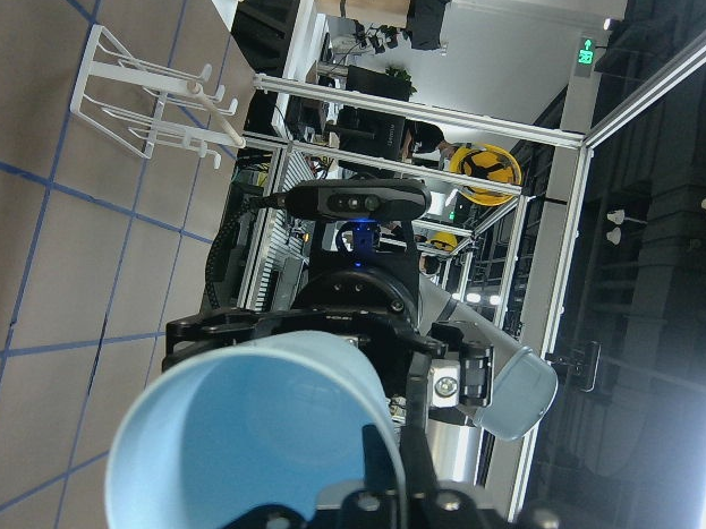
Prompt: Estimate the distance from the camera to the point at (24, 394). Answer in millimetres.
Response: It's about 766 millimetres away.

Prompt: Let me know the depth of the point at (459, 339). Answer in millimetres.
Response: 252 millimetres, roughly.

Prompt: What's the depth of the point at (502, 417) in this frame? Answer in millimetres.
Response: Somewhere near 406 millimetres.

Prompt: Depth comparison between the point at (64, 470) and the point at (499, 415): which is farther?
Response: The point at (64, 470).

